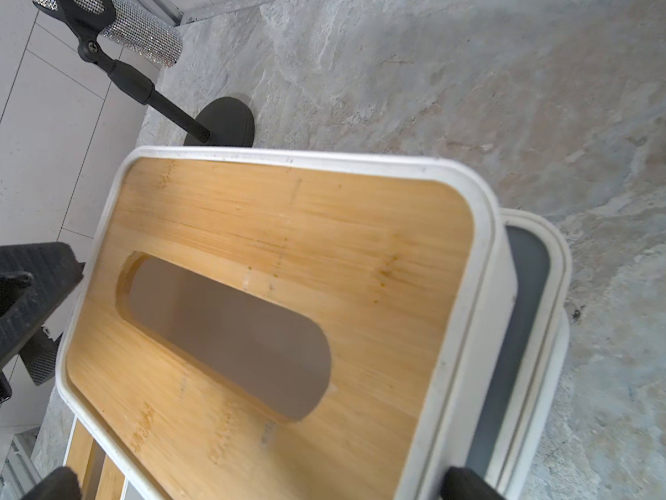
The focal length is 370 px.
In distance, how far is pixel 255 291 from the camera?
0.126 m

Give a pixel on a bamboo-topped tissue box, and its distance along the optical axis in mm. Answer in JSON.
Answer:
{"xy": [264, 219], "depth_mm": 129}

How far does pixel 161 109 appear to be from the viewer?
0.395 metres

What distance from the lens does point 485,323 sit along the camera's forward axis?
0.338ft

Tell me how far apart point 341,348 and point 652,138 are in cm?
27.5

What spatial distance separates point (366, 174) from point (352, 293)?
3.4cm

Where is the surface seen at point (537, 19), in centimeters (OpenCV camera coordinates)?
(15.3, -16.6, 33.6)

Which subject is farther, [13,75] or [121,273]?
[13,75]

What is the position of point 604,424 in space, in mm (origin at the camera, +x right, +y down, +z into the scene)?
(157, 97, 251)

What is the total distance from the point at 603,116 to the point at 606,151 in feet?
0.077

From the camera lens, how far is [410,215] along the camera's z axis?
0.358 feet

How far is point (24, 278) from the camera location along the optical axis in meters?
0.129

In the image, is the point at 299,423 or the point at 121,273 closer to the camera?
the point at 299,423

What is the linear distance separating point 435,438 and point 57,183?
668 mm

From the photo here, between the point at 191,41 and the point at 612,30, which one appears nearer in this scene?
the point at 612,30

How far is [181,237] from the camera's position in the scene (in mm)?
144

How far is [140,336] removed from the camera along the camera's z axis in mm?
144

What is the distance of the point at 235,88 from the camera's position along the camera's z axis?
1.611 ft

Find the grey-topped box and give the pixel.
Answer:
(527, 275)
